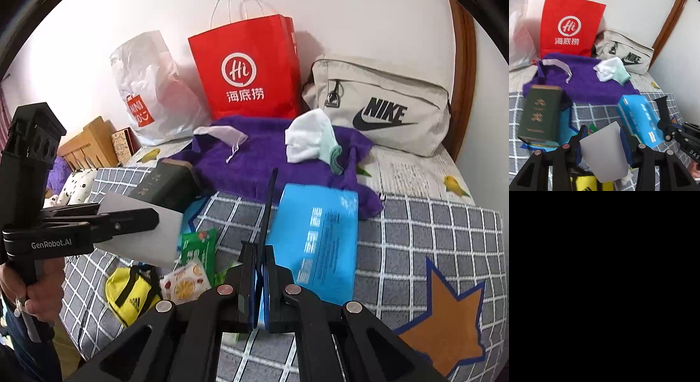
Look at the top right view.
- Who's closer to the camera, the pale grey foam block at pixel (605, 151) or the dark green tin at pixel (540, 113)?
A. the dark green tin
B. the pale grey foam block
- B
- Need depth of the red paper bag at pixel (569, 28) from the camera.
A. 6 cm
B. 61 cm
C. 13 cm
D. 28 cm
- D
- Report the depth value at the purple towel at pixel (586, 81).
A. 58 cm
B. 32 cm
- B
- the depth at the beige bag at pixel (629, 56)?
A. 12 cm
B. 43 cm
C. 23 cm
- B
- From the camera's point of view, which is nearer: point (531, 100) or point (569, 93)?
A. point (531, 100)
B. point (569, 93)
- A
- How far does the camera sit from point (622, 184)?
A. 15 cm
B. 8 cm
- A
